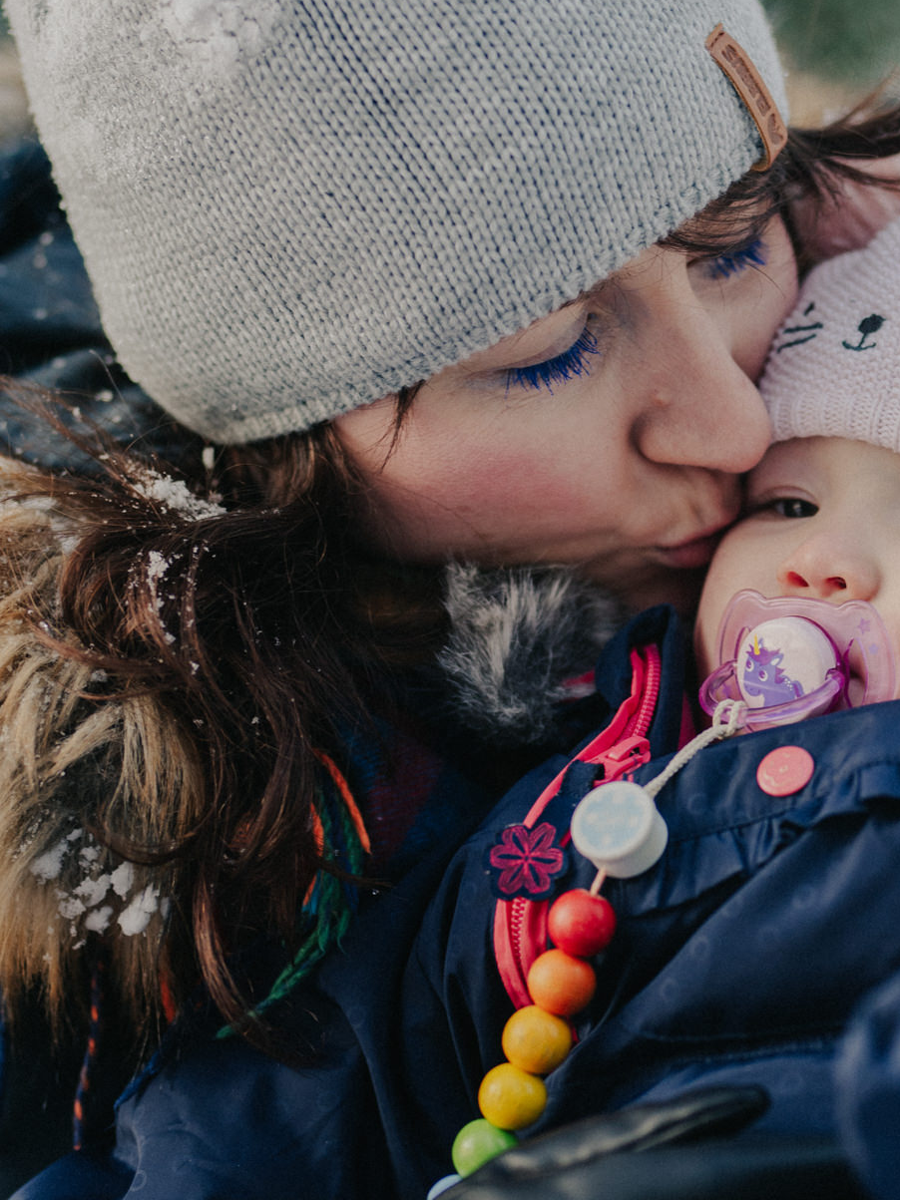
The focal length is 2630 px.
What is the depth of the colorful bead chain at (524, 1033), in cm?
56.9
